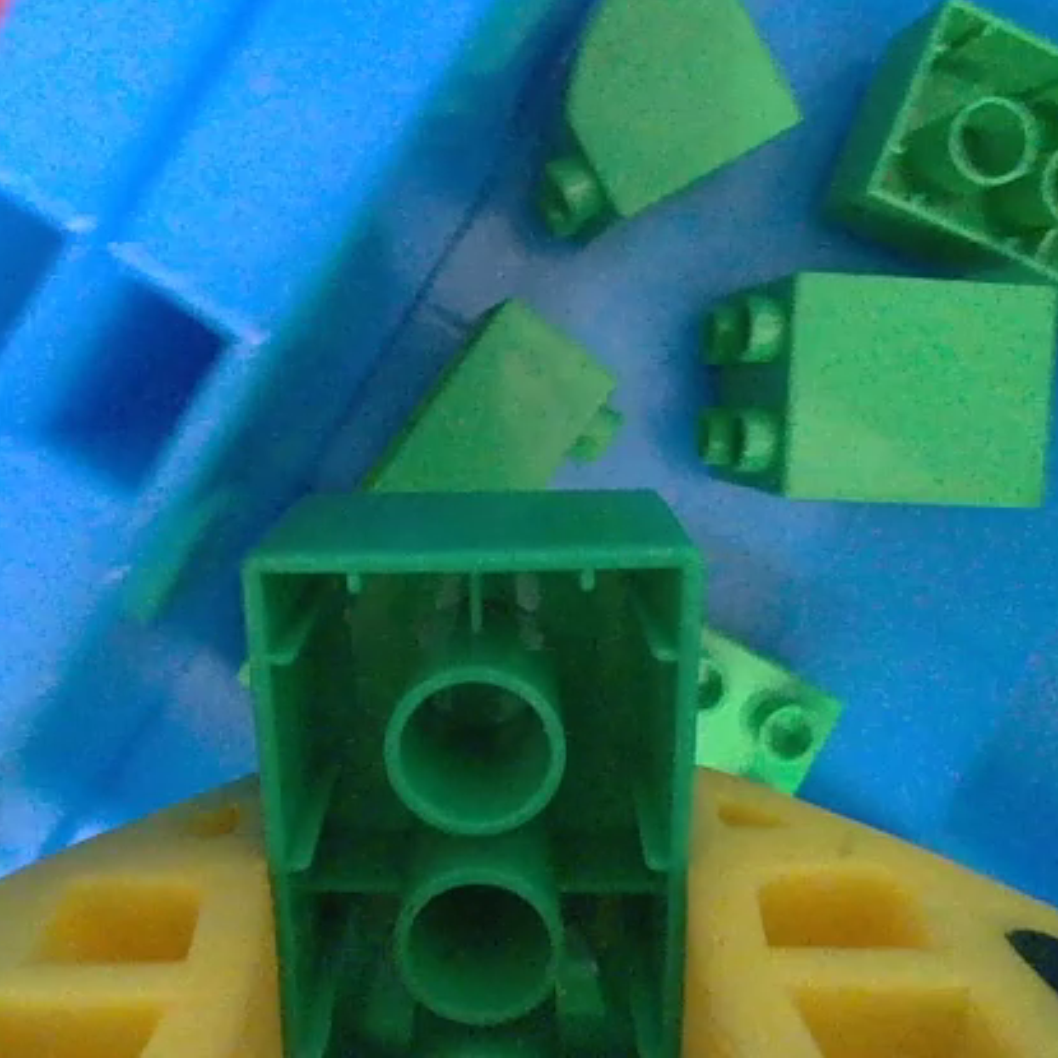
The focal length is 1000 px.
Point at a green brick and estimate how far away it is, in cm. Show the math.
Pixel: (472, 661)
Endpoints: (261, 775), (689, 775)
Apparent size = 689 - 261 = 428 px
Physical size: about 2.9 cm
Distance = focal length * physical size / apparent size = 1000 * 2.9 / 428 = 6.8 cm
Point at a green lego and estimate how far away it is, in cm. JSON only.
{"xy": [1010, 159], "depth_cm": 14.6}
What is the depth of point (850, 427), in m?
0.138
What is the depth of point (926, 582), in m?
0.173
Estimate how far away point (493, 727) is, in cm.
7.6
